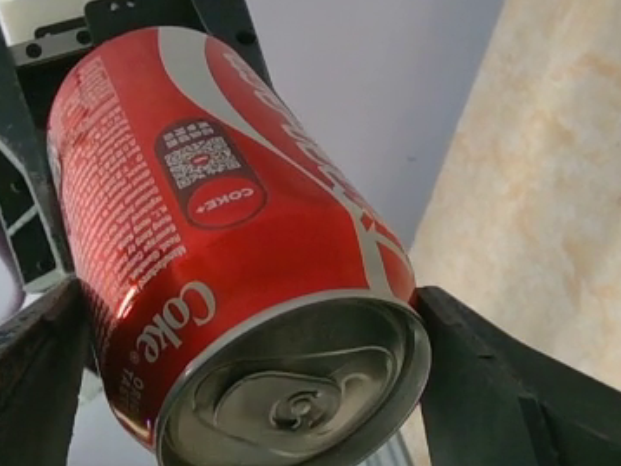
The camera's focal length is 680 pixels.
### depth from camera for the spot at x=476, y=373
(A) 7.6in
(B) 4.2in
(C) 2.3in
(B) 4.2in

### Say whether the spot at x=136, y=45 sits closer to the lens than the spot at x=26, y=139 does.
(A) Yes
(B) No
(A) Yes

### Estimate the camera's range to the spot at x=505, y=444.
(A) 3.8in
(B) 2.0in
(A) 3.8in

